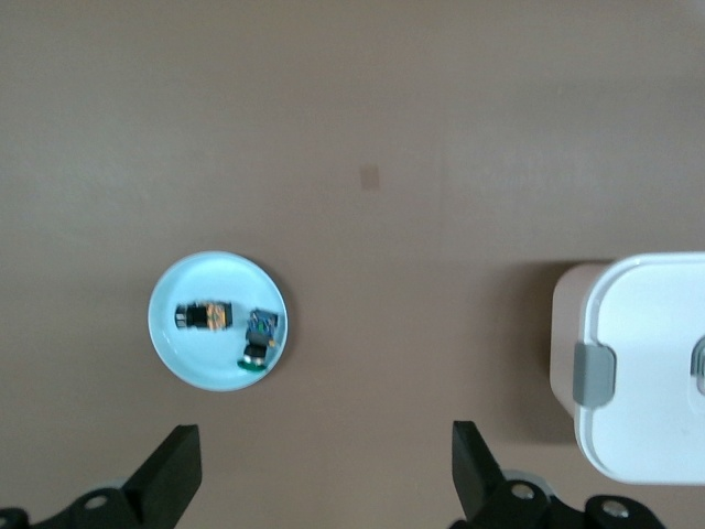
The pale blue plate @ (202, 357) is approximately 7.3in in width.
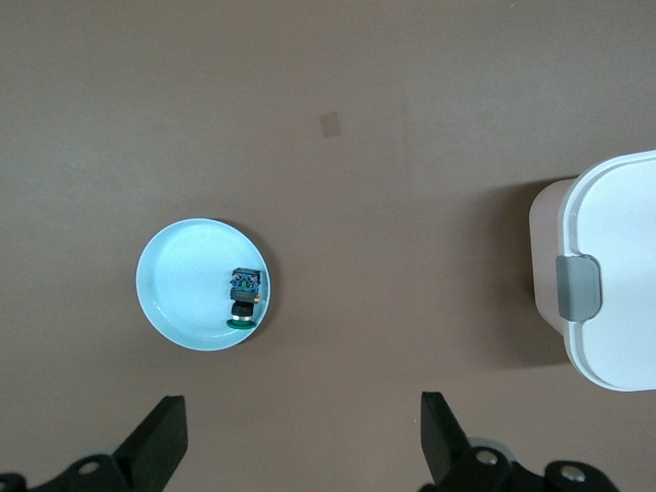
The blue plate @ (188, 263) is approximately 7.2in in width.
